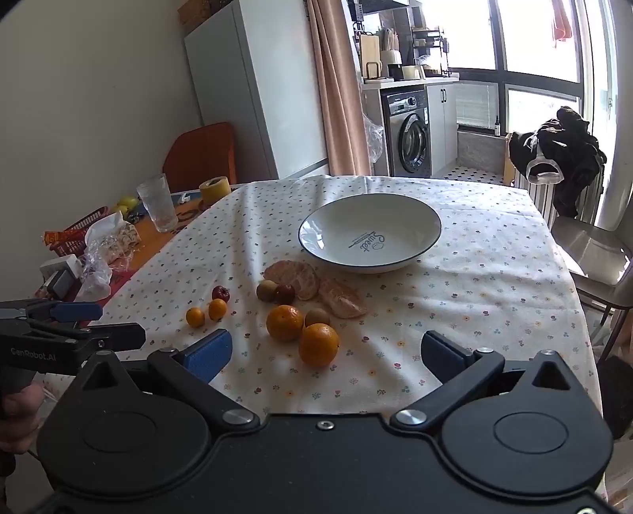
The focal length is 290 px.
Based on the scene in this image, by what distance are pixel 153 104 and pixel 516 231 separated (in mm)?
1565

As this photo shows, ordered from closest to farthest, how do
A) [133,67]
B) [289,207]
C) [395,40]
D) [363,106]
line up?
[289,207]
[133,67]
[363,106]
[395,40]

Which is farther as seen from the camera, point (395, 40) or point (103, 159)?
point (395, 40)

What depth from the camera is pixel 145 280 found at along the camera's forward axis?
46.3 centimetres

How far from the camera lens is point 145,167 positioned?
4.028 feet

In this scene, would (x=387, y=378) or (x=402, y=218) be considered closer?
(x=387, y=378)

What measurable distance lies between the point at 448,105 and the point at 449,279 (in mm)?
2526

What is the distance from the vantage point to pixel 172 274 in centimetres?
46.3

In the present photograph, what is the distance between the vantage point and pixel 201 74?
3.806ft

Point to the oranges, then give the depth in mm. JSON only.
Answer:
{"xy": [319, 345], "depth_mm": 268}

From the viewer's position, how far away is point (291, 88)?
112.4 cm

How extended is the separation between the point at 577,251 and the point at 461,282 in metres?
0.91

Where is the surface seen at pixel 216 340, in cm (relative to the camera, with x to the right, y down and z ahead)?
(-4.5, 3.3, 11.4)

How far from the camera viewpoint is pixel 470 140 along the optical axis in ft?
8.00

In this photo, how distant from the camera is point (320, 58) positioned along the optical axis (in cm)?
113.8

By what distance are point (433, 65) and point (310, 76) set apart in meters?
1.78

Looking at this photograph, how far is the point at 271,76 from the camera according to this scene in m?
1.03

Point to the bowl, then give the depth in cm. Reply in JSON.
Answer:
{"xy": [370, 233], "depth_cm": 45.8}

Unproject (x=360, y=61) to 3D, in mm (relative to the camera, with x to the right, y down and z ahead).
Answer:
(214, -1226, 1507)
